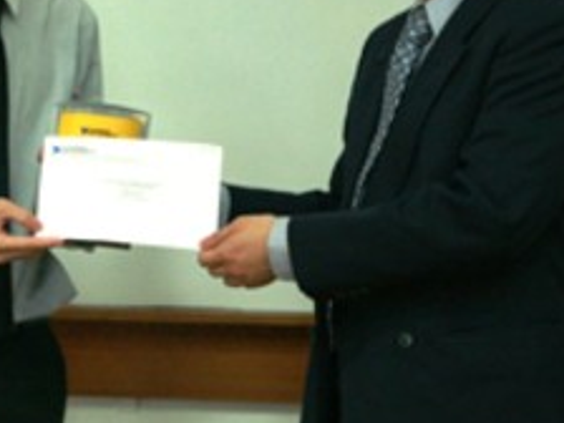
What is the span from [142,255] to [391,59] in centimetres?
95

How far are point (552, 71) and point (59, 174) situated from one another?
62 centimetres

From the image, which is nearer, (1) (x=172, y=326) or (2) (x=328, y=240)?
(2) (x=328, y=240)

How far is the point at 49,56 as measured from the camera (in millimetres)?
2444

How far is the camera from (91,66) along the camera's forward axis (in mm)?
2507

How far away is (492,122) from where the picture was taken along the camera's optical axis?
7.16 ft

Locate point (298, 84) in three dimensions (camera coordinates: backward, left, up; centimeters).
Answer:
(-320, -3, 23)

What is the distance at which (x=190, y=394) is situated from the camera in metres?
3.17

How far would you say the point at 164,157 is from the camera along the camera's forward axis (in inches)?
89.5

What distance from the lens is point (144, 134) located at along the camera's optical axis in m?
2.33

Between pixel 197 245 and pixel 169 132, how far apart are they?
35.9 inches

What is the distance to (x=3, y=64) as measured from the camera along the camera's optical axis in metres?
2.36

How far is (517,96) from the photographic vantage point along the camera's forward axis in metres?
2.19

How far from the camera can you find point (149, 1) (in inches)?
125

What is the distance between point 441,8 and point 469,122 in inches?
7.0

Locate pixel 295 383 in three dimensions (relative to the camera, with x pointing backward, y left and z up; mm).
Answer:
(-3182, -24, -307)

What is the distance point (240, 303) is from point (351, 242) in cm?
104

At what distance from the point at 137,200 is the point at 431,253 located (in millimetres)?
389

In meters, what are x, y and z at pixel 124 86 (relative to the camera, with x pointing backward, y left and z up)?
(-3.18, 0.28, 0.22)

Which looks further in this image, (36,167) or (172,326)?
(172,326)
